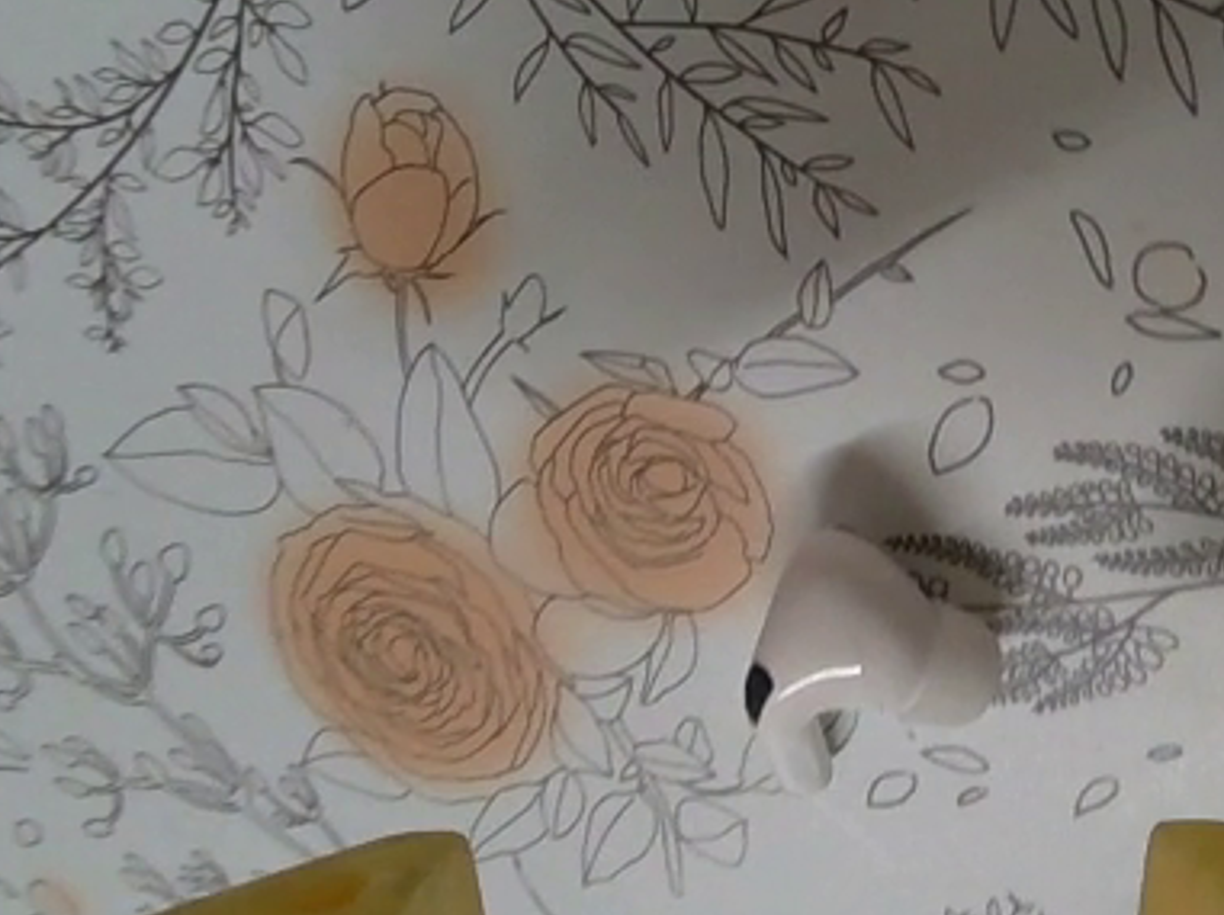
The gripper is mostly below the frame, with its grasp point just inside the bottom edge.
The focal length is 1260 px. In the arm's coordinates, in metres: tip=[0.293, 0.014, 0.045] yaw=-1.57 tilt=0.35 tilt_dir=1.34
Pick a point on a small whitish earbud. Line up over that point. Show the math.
Small whitish earbud: pixel (852, 650)
Spot straight below the gripper: (888, 725)
Gap right in the image ≈ -0.003 m
Gap up in the image ≈ 0.007 m
Image right, in the arm's axes = (cos(yaw), sin(yaw)) = (cos(-1.57), sin(-1.57)) = (0.001, -1.000)
Image up, in the arm's axes = (-sin(yaw), cos(yaw)) = (1.000, 0.001)
Move = gap right × image right + gap up × image up = -0.003 × (0.001, -1.000) + 0.007 × (1.000, 0.001) = (0.007, 0.003) m
New position = tip + move = (0.293, 0.014) + (0.007, 0.003) = (0.300, 0.017) m
Length of the move = √(0.007² + 0.003²) = 0.008 m
Lined up before moving (within 0.02 m)? 0.008 < 0.02, so yes
